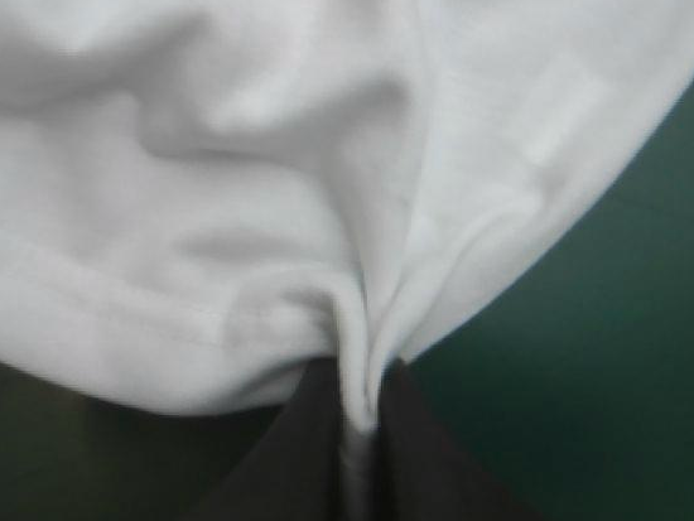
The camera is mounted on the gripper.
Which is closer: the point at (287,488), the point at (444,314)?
point at (287,488)
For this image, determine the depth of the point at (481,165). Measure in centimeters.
11.4
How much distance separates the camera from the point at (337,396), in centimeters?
10.1
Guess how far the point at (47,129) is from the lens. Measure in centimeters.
11.3
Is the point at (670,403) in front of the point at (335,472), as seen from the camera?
no
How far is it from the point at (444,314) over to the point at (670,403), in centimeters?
4.6
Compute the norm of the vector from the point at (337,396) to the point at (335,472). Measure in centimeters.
1.1
